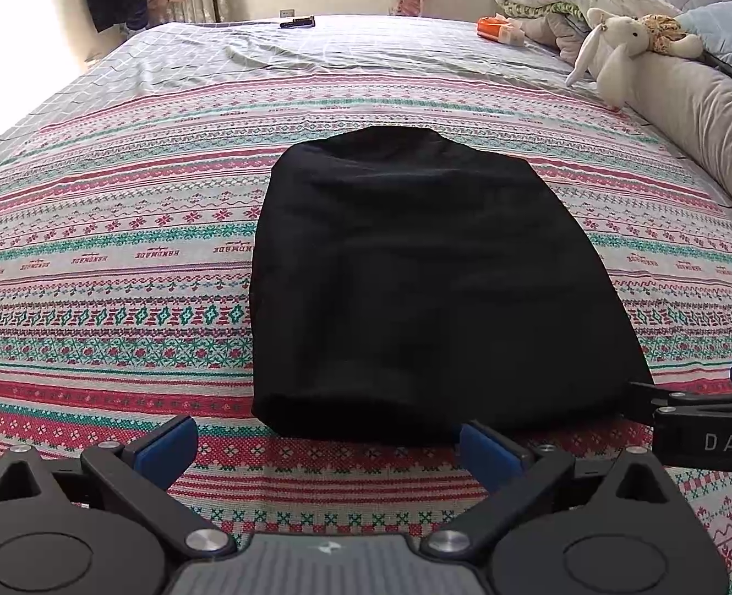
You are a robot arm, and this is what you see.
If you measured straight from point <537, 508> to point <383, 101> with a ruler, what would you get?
about 21.8 in

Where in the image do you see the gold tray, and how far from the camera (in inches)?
I don't see any gold tray in this image.

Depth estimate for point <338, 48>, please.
about 31.3 in

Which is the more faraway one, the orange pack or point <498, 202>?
the orange pack

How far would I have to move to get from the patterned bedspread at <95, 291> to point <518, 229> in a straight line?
about 12.6 in

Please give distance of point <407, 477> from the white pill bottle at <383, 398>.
I'd need a view that shows the white pill bottle, and this one doesn't.

